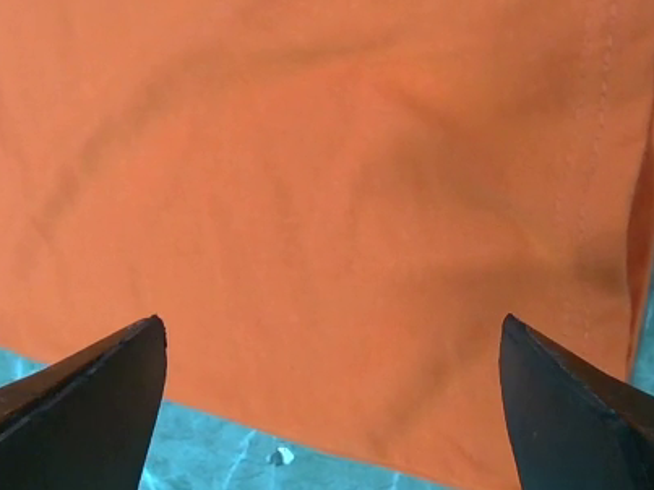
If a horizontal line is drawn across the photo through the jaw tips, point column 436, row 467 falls below it.
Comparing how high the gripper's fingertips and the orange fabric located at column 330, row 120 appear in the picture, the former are lower.
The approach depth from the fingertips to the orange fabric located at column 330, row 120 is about 8.0 cm.
